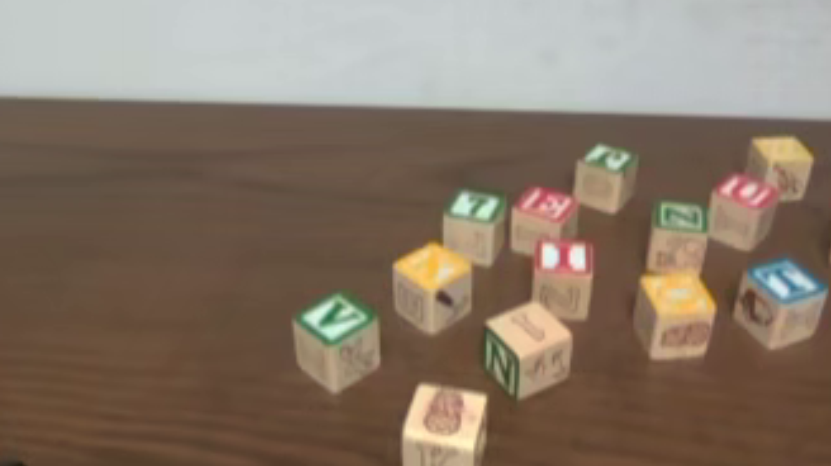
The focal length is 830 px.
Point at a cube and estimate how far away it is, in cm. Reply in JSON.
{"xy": [528, 353], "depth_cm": 36.9}
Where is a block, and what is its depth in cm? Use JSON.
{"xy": [442, 431], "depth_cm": 33.1}
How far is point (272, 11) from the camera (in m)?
0.617
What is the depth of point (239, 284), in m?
0.461
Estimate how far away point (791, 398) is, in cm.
38.5
